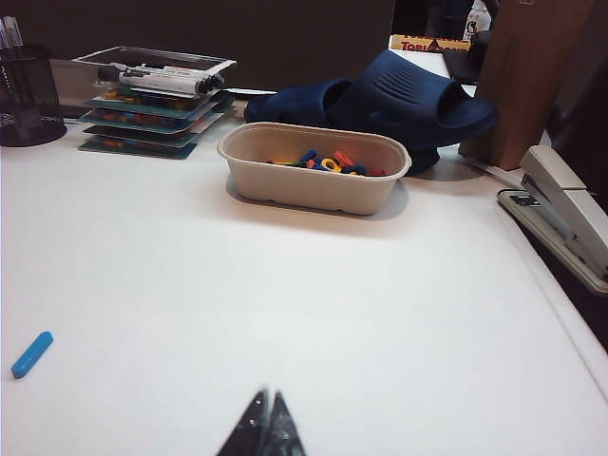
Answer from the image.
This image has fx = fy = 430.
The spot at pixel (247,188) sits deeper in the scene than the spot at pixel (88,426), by 197 millimetres.
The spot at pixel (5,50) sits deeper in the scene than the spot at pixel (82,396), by 268 millimetres.
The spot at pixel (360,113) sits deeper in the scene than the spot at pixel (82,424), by 262 millimetres.
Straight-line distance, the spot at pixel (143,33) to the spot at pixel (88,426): 587 millimetres.
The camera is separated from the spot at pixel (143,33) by 645 millimetres.
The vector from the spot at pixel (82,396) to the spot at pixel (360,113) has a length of 382 millimetres.
